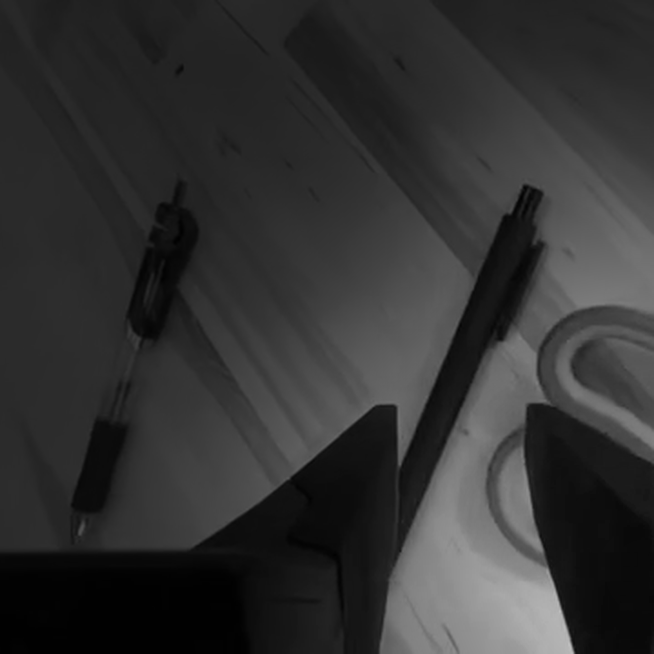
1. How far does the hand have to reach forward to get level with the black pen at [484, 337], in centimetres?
5.7 centimetres.
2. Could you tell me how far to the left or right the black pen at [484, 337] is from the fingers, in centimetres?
0.9 centimetres to the right.
